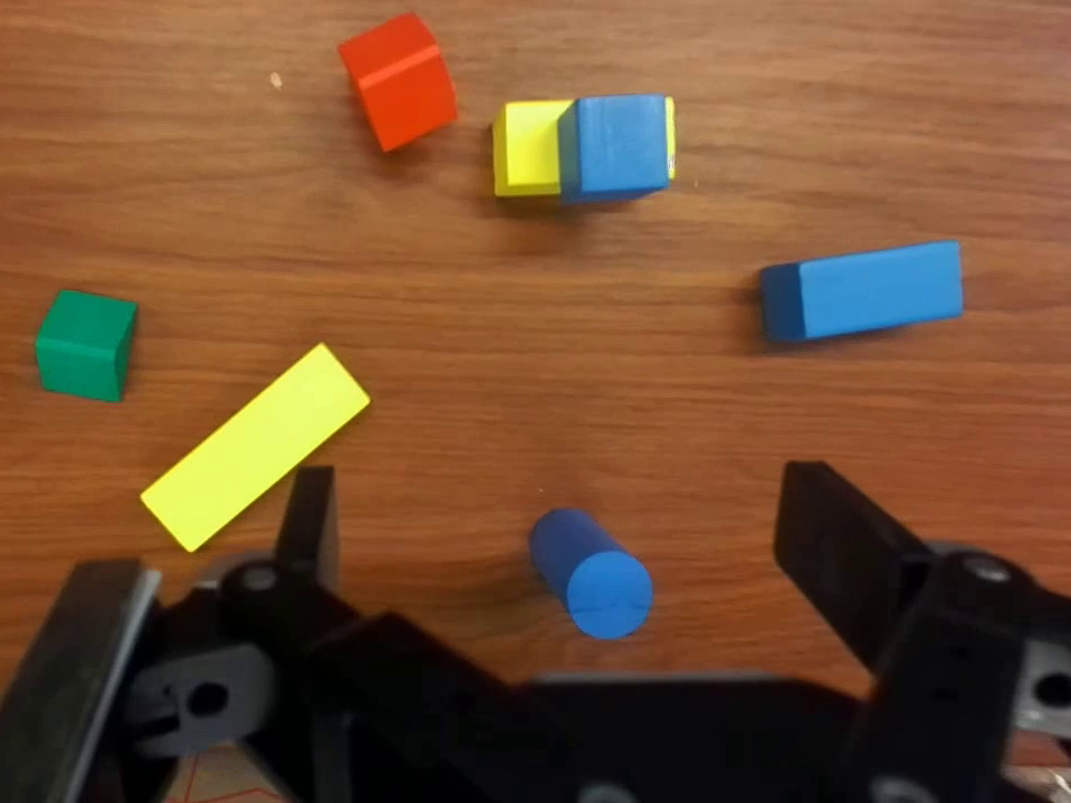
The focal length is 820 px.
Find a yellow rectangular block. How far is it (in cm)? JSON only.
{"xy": [528, 146], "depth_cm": 29.7}
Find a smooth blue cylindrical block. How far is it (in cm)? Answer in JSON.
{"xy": [593, 575], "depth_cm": 29.0}
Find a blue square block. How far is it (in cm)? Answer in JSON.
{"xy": [623, 145], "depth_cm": 26.8}
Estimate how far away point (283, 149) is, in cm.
32.1
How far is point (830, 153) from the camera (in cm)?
33.0
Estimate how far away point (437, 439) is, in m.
0.334
